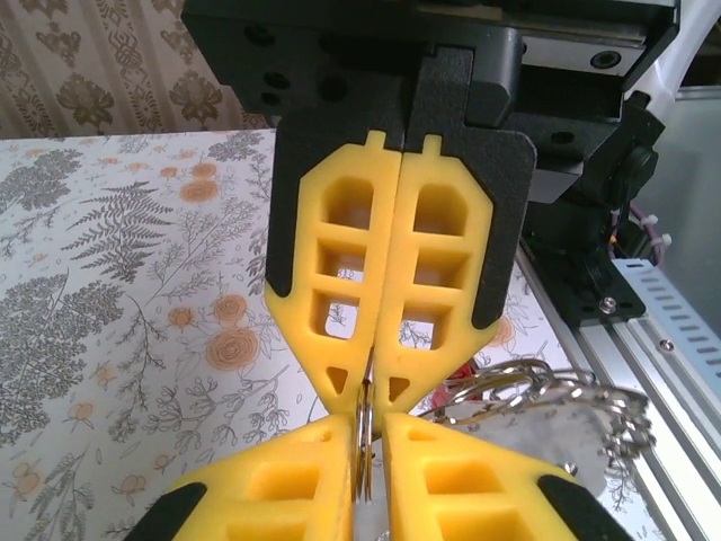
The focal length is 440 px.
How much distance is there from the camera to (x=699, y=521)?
0.258 meters

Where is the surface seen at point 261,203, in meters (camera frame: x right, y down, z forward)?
(-0.108, -0.072, 0.464)

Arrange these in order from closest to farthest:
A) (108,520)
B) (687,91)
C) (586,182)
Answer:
(108,520) → (586,182) → (687,91)

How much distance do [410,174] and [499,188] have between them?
18mm

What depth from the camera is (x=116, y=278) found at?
38.2cm

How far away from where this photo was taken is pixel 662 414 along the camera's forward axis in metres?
0.306

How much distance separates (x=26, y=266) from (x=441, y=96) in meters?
0.440

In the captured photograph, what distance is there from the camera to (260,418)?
296 mm

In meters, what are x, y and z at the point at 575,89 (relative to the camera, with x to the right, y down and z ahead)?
(0.053, -0.046, 0.109)

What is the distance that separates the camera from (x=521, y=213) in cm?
9.0

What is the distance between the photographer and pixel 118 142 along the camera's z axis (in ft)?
1.782

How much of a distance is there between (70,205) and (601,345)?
522 mm

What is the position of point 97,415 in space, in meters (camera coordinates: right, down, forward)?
(-0.180, 0.097, 0.294)

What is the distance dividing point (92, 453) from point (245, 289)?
0.523 feet

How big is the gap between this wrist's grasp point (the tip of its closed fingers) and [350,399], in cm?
0.8

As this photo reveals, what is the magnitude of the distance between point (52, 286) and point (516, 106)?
0.408 m

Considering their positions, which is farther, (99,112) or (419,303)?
(99,112)

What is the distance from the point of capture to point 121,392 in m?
0.306

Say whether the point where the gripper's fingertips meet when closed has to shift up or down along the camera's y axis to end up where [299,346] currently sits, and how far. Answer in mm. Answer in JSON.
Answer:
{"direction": "up", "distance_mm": 18}

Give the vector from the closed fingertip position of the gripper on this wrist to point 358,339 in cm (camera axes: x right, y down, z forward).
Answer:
(-0.3, -2.0, 0.1)

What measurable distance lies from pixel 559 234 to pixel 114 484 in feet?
1.268

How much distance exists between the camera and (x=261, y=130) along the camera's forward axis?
57.5cm

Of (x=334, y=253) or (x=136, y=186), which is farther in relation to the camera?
(x=136, y=186)

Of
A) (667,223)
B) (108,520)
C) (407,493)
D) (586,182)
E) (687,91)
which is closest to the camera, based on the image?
(407,493)

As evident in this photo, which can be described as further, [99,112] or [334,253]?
[99,112]

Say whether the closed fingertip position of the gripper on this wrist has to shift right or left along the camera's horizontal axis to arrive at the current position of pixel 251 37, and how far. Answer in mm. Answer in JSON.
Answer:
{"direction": "left", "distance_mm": 26}

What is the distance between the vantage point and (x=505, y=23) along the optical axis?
91 millimetres
